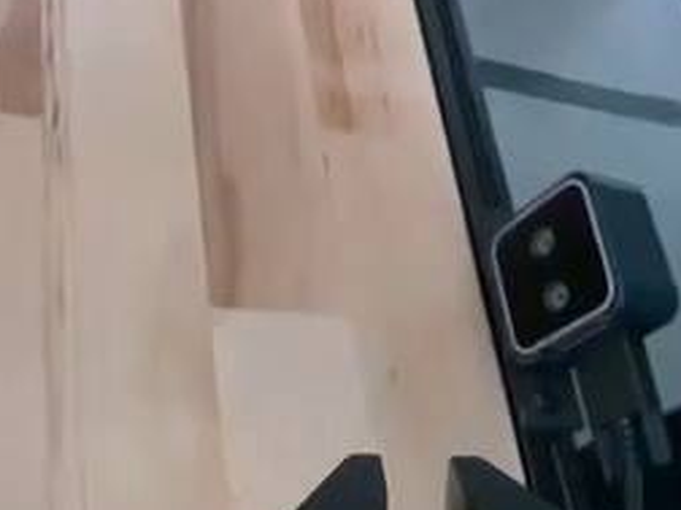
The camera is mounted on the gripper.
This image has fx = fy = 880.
Point x=160, y=190 appears at a camera distance of 261 millimetres.
Point x=547, y=392 appears at a camera distance of 274 millimetres.
Point x=322, y=311 appears at a camera distance of 262 millimetres.
Point x=493, y=195 appears at a camera distance of 316 millimetres.
